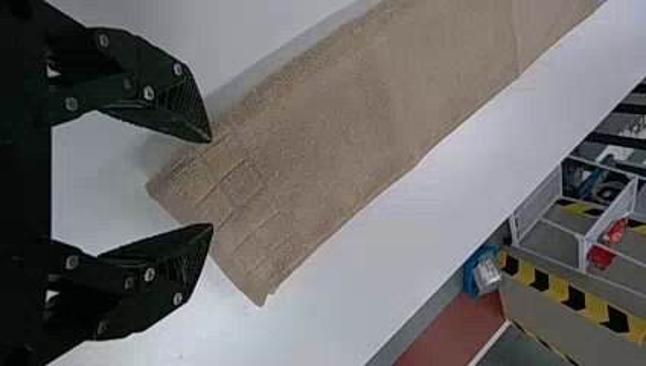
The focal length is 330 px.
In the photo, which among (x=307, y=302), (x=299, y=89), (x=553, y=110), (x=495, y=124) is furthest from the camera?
(x=553, y=110)

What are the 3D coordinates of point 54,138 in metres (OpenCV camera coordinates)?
(-0.181, -0.029, 0.216)

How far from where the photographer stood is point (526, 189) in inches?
21.27

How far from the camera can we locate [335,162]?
0.304 m

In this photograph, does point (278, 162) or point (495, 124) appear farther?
point (495, 124)

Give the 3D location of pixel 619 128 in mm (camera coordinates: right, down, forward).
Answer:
(2462, -446, 2771)

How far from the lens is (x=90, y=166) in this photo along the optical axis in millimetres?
226

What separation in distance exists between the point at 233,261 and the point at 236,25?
0.186m

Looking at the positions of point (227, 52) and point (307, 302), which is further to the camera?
point (307, 302)

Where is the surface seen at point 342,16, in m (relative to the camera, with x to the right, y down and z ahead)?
(0.012, -0.145, 0.288)

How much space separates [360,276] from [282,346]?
11.6 centimetres

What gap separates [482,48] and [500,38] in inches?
1.24

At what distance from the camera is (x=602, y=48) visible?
544mm

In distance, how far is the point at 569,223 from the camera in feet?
7.253

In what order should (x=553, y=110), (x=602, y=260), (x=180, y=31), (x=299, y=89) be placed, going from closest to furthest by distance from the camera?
(x=180, y=31)
(x=299, y=89)
(x=553, y=110)
(x=602, y=260)

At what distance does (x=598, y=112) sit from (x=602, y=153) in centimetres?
263.5

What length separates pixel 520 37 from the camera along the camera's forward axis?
0.396m

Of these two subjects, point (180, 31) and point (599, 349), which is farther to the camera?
point (599, 349)

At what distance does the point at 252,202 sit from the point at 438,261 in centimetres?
30.8

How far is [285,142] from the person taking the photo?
273mm

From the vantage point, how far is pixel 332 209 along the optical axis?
1.041 ft

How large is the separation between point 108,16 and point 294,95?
131 millimetres

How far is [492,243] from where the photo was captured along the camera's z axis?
2.182m
